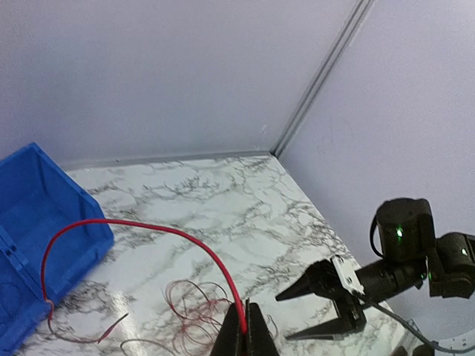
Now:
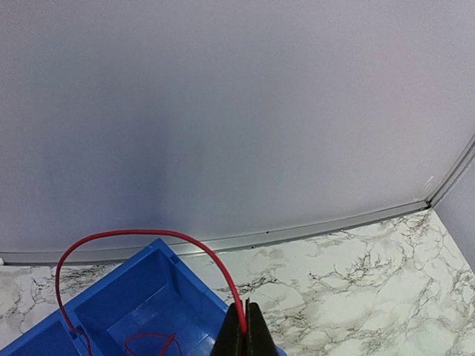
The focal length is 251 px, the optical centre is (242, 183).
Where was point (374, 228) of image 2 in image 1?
[207, 162]
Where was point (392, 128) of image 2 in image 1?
[201, 74]
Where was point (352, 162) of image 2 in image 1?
[171, 100]
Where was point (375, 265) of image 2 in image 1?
[202, 185]
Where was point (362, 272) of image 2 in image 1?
[190, 189]
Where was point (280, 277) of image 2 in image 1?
[120, 186]
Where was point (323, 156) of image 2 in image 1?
[145, 93]
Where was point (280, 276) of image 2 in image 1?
[120, 185]
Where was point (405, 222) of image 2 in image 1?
[241, 161]
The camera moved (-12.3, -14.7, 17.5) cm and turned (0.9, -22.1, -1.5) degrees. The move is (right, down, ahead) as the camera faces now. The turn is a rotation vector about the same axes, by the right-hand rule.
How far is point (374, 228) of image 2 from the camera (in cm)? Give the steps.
In image 1: (207, 162)
Lens distortion: too large to triangulate
Estimated depth ≈ 50.0 cm
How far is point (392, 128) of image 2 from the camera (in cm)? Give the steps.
In image 1: (201, 74)
Lens distortion: too large to triangulate
Estimated depth ≈ 34.5 cm
